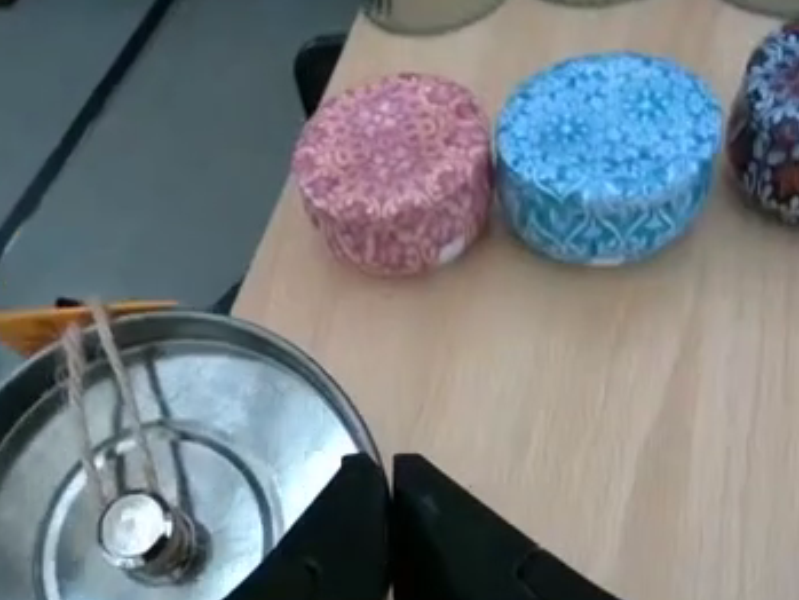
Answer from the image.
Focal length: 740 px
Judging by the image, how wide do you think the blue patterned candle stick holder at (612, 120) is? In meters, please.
0.058 m
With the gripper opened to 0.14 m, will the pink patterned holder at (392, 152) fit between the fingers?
yes
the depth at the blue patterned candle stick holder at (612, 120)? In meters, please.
0.213 m
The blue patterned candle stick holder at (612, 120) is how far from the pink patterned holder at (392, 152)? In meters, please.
0.064 m
